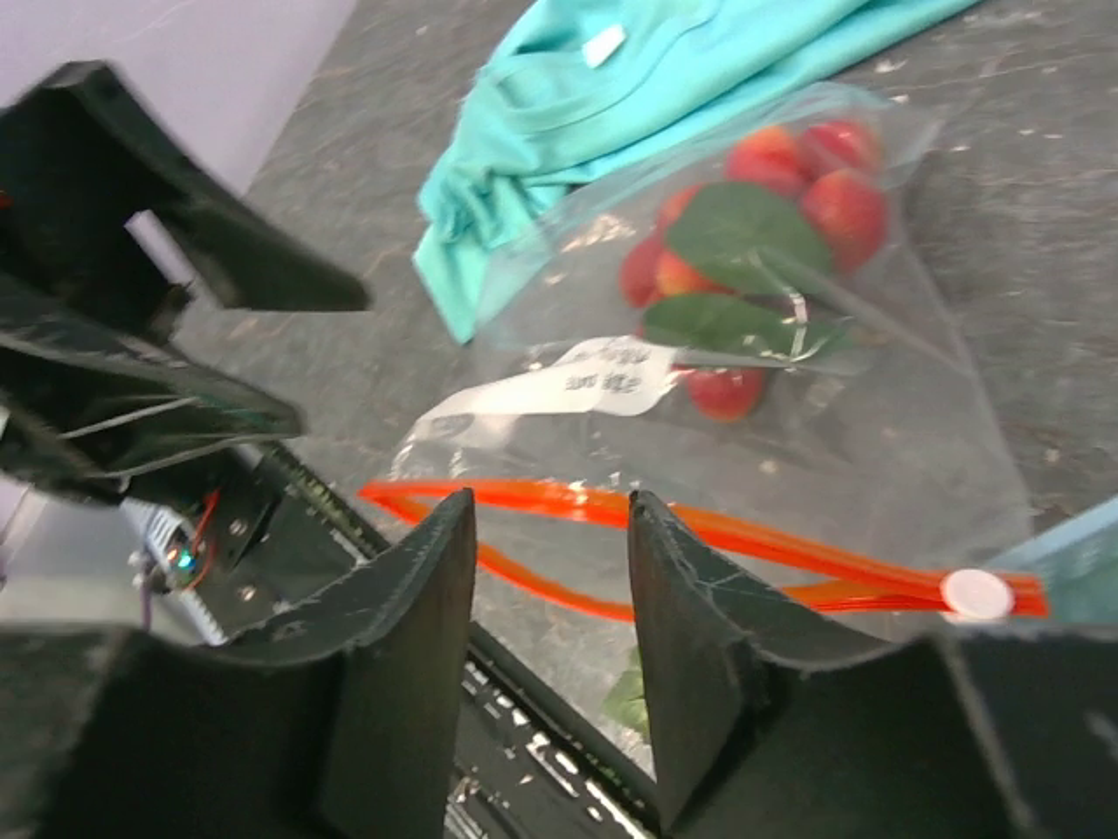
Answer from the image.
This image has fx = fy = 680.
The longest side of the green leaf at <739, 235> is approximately 0.06m.
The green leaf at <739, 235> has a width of 0.04m.
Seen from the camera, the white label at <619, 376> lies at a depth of 0.23m.
